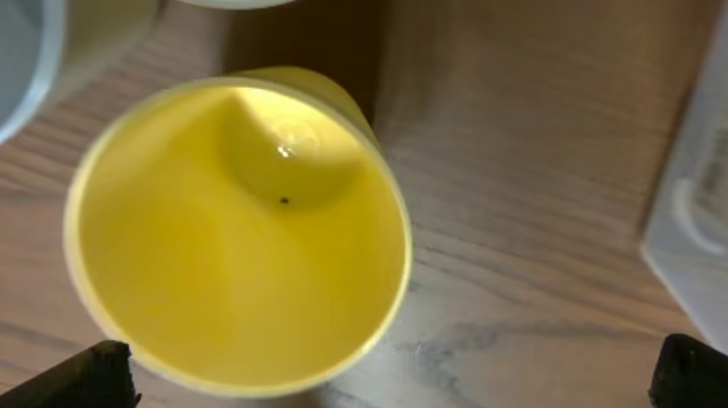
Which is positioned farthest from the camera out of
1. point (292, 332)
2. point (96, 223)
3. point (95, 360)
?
point (292, 332)

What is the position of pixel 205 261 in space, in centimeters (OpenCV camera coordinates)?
(-4.6, 1.7, 16.0)

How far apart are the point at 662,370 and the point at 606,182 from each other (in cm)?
11.8

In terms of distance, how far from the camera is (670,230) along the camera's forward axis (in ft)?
0.676

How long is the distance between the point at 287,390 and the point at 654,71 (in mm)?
159

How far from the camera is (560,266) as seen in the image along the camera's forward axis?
0.213 m

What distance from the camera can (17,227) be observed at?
0.684 ft

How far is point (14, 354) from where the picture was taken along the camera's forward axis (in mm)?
233

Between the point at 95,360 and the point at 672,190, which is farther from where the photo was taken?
the point at 672,190

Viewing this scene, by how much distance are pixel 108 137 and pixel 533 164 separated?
14.2 cm

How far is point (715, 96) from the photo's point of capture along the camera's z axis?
0.594 feet

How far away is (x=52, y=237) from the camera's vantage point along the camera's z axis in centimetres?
21.0

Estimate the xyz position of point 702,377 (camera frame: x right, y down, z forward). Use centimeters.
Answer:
(5.1, 2.6, 8.1)

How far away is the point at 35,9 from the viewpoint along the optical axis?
0.553 feet

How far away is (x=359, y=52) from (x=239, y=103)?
45mm

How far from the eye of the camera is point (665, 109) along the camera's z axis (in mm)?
187

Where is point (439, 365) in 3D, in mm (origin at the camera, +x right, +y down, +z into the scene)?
(33, 69, 234)

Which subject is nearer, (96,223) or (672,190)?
(96,223)

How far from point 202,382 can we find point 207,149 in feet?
0.256

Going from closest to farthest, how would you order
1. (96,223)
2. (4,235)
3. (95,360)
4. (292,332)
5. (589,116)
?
(95,360)
(96,223)
(292,332)
(589,116)
(4,235)

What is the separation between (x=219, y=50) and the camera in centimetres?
18.1

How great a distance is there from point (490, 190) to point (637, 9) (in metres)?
0.080

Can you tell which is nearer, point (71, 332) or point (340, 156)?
point (340, 156)
